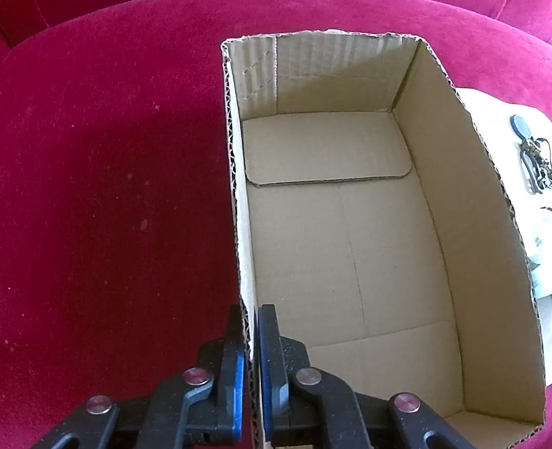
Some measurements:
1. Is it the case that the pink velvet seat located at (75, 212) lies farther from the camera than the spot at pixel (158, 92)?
No.
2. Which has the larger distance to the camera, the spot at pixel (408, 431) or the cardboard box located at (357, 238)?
The cardboard box located at (357, 238).
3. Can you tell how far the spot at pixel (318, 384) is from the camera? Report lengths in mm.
74 mm.
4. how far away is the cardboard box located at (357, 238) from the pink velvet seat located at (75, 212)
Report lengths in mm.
177 mm.
